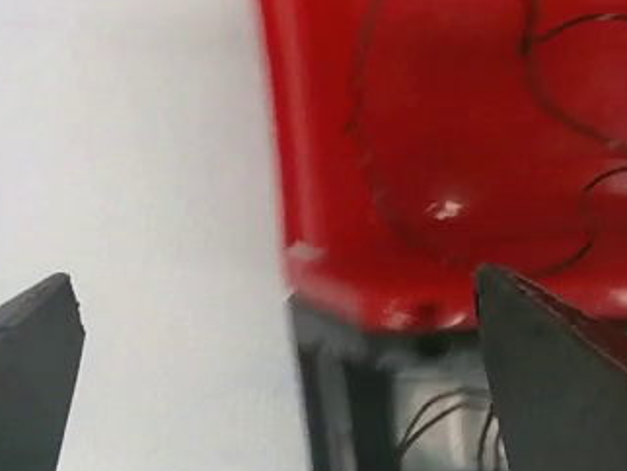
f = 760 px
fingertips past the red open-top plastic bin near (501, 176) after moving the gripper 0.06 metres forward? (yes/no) no
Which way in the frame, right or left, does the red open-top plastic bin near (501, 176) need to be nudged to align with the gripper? left
